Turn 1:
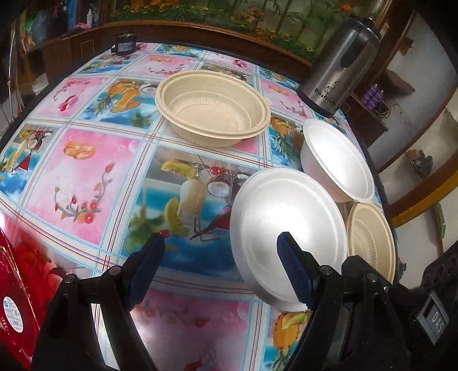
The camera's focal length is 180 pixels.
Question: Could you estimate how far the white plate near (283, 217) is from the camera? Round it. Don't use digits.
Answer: Seventeen centimetres

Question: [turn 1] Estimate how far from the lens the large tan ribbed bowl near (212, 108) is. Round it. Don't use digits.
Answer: Twenty-five centimetres

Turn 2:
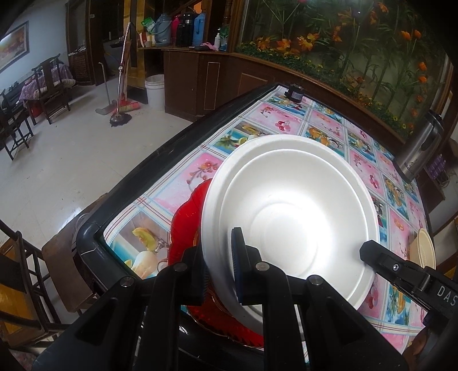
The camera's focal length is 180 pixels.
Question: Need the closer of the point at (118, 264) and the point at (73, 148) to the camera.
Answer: The point at (118, 264)

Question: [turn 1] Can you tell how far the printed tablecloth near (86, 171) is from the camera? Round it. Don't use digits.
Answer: Fifteen centimetres

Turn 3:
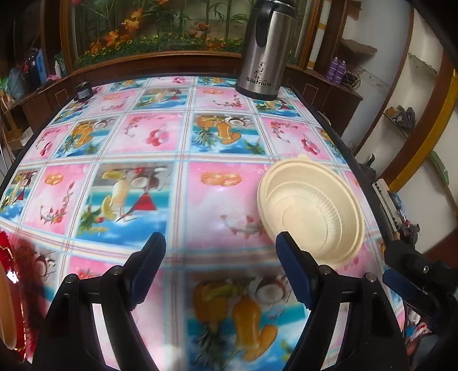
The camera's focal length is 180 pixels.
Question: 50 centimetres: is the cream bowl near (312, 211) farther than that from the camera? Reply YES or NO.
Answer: NO

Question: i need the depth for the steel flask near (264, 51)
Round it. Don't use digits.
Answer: Thirty-two centimetres

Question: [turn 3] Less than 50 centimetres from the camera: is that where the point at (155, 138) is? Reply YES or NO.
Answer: YES

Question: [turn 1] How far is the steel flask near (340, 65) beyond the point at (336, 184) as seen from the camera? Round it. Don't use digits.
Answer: Nine centimetres

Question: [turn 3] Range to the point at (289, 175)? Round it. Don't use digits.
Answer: Twenty-two centimetres

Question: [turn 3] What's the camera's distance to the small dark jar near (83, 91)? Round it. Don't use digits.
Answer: Thirty-six centimetres

